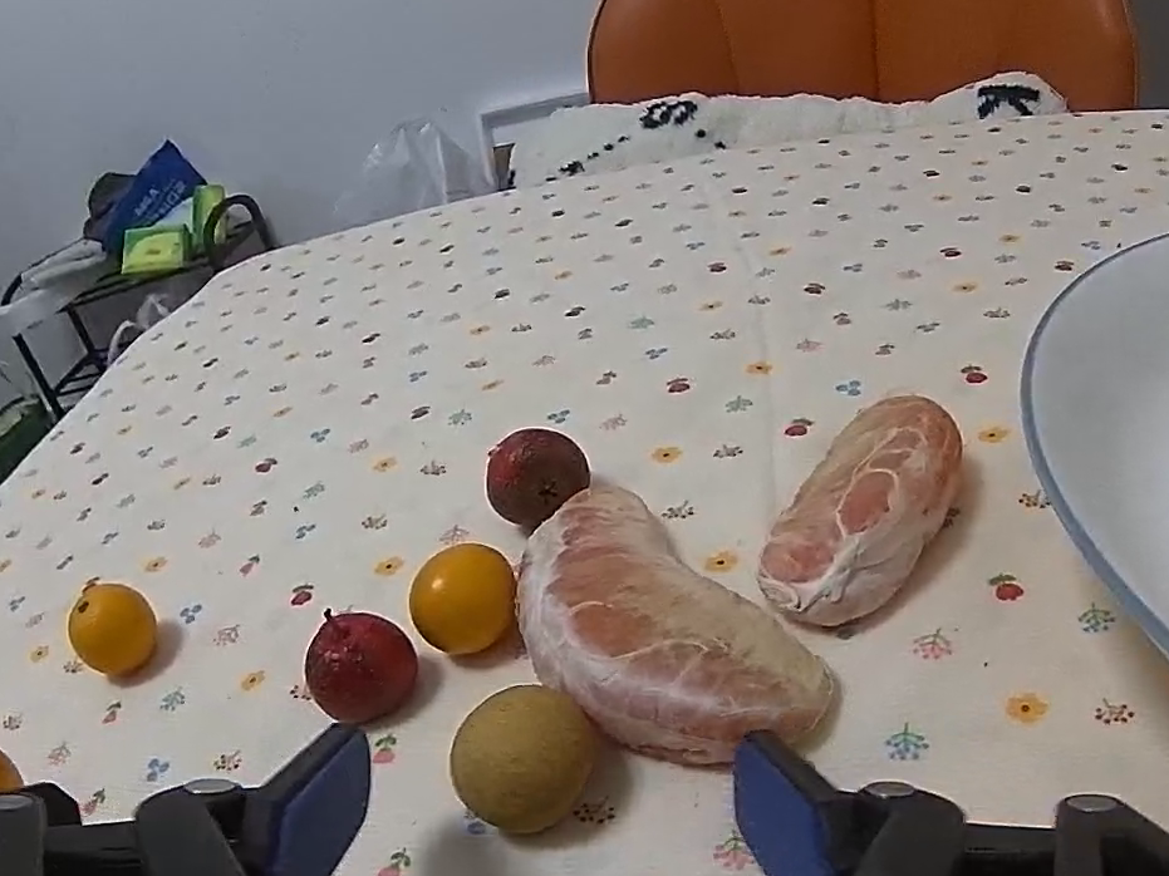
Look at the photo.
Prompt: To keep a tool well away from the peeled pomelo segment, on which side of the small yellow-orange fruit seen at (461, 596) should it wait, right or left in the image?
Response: left

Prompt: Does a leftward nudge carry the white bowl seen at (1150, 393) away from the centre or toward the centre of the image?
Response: toward the centre

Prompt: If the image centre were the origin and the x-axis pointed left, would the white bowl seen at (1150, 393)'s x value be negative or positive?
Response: negative

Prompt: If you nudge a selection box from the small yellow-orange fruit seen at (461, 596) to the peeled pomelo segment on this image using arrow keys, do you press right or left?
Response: right

